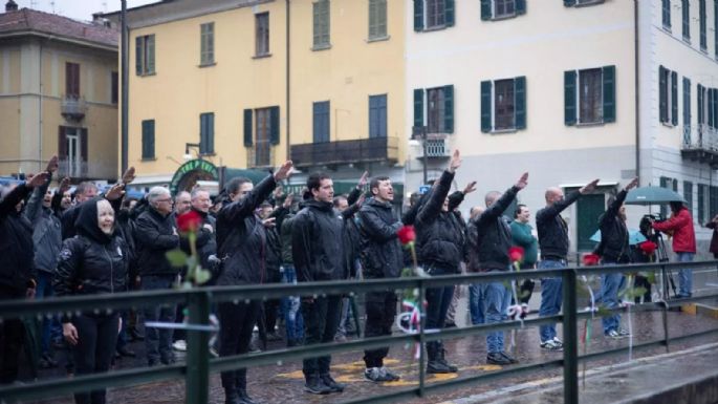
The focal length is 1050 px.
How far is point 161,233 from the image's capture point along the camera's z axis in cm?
1010

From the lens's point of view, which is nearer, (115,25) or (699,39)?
(699,39)

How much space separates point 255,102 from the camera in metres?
39.2

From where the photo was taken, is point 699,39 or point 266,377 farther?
point 699,39

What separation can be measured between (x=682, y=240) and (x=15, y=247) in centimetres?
1235

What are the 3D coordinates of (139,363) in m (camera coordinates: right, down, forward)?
(-2.32, 1.71, 11.08)

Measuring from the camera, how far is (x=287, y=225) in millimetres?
12562

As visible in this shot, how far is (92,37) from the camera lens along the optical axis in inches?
1857

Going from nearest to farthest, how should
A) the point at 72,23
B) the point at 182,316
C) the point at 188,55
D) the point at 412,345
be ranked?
the point at 182,316 < the point at 412,345 < the point at 188,55 < the point at 72,23

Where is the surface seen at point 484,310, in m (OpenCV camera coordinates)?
(0.94, 0.81, 7.82)

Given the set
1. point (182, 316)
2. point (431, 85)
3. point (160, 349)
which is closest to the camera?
point (182, 316)

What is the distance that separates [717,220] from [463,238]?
33.2 ft

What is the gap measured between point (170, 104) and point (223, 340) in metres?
37.5

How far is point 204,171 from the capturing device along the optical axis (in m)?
29.3

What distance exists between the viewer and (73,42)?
149 feet

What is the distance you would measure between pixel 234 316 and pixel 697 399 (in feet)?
13.1

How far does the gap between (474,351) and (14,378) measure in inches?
115

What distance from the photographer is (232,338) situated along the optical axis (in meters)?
6.62

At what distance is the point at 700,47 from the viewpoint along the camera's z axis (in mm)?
34781

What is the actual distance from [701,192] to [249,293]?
105 ft

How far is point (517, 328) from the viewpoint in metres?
6.89

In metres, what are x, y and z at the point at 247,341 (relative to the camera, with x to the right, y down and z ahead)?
(-0.81, 1.02, 7.62)
